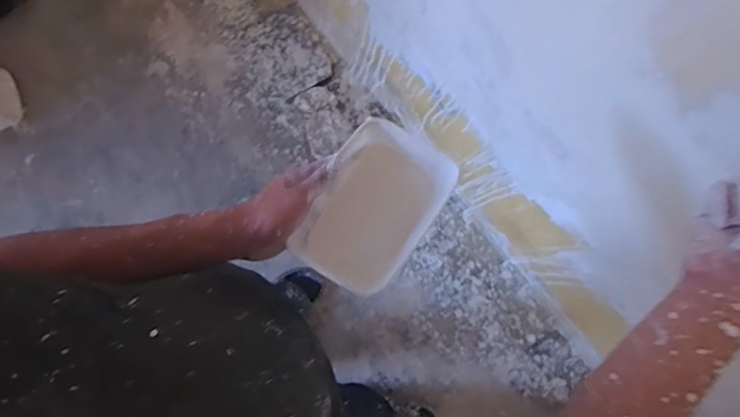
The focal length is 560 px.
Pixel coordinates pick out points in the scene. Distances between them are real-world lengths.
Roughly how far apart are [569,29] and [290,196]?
406 mm

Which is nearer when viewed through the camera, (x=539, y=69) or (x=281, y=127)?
(x=539, y=69)

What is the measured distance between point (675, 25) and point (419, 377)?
3.637 ft

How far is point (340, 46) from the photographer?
4.828 feet

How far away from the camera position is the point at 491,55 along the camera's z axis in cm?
88.9

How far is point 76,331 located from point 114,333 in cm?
2.0

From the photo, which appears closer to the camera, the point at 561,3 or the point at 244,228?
the point at 244,228

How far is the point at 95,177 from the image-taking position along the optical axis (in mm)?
1408

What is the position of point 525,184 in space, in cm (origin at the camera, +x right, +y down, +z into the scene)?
(30.4, -4.7, 109.2)

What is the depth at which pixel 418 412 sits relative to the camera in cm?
140.2

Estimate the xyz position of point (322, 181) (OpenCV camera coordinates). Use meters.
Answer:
(-0.047, -0.027, 0.550)

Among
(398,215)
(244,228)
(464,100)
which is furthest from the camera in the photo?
(464,100)

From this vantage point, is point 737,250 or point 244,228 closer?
point 737,250

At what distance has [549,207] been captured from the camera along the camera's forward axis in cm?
106.9

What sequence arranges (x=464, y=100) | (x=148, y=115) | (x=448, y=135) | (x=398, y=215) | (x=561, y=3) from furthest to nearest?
(x=148, y=115) → (x=448, y=135) → (x=464, y=100) → (x=561, y=3) → (x=398, y=215)

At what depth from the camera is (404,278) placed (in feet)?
4.832

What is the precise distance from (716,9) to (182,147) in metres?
1.224

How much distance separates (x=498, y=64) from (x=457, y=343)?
2.734ft

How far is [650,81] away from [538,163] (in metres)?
0.368

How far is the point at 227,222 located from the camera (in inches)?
20.73

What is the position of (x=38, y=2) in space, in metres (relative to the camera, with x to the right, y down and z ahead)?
(-0.837, -0.521, 1.409)

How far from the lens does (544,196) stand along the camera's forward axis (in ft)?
3.465

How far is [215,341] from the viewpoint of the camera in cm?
35.9
